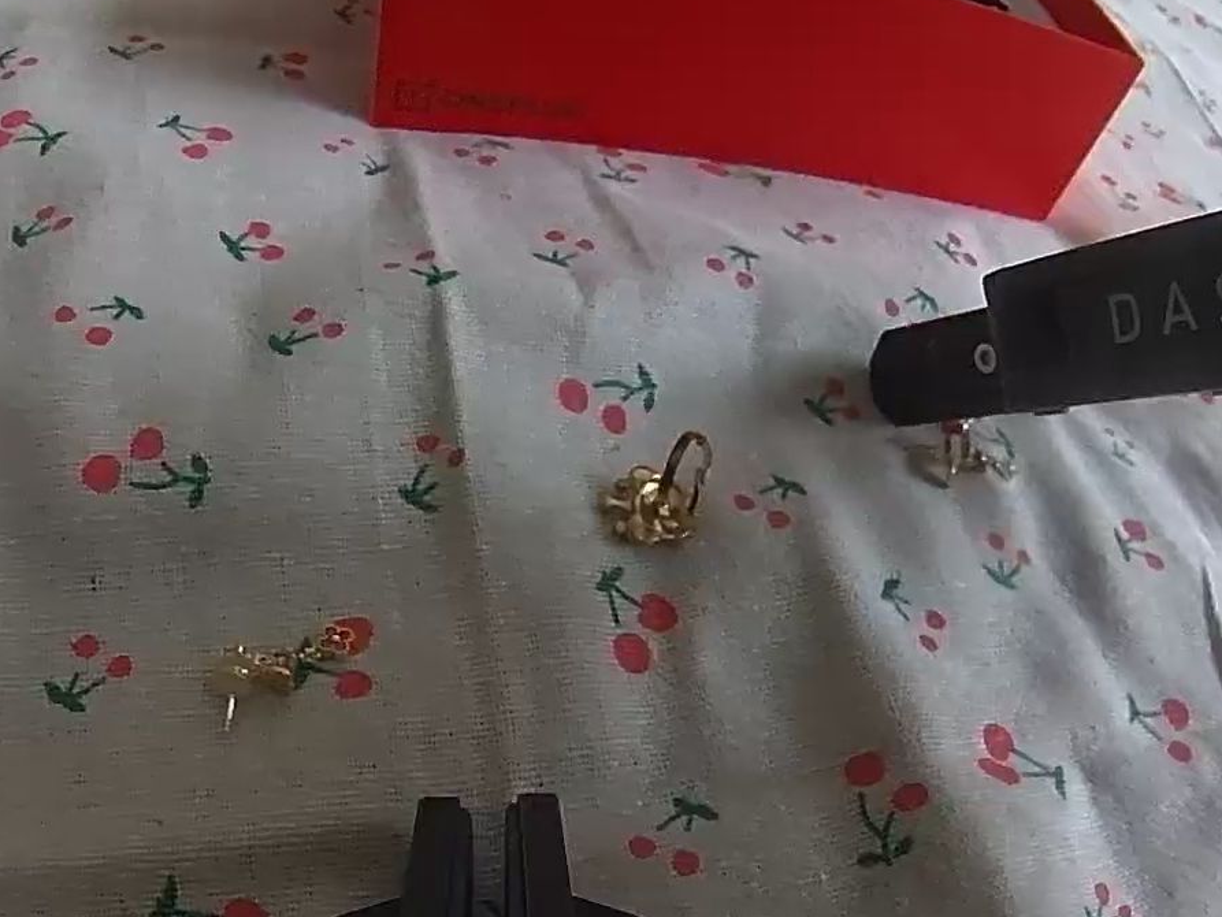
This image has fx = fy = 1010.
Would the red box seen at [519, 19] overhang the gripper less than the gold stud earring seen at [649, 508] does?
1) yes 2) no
2)
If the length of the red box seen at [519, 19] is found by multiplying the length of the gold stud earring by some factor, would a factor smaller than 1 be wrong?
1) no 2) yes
2)
